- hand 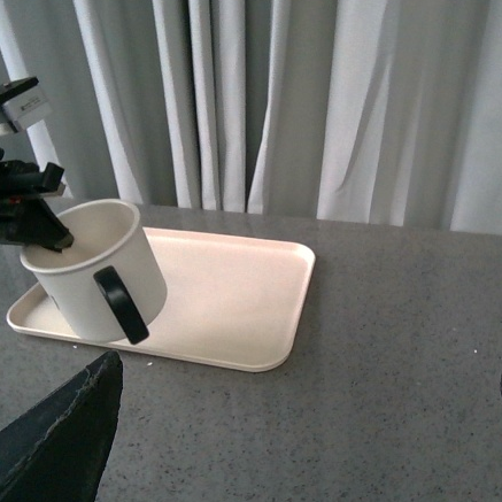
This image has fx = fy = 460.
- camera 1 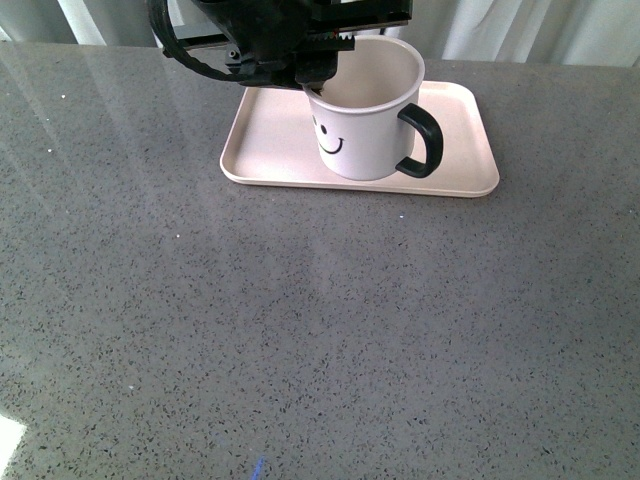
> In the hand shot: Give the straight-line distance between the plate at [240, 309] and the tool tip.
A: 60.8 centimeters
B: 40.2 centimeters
B: 40.2 centimeters
